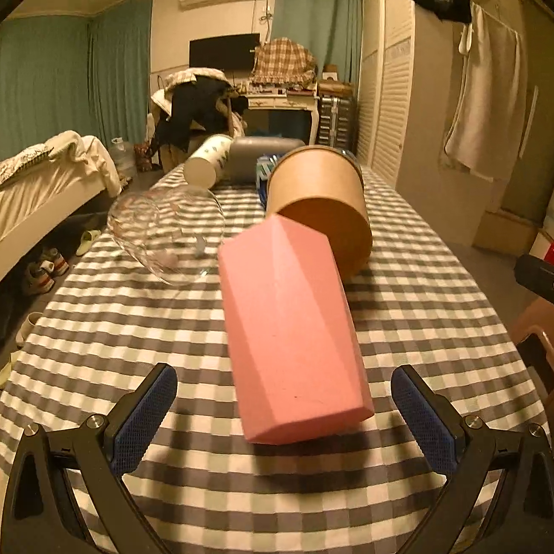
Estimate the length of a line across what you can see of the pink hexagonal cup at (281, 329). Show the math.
Physical size ≈ 5.1 cm
Endpoints: (228, 341), (350, 314)
Size in pixels = sqrt((350 - 228)^2 + (341 - 314)^2) = 125 px
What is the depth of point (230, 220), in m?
0.27
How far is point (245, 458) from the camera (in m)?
0.10
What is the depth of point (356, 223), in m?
0.15
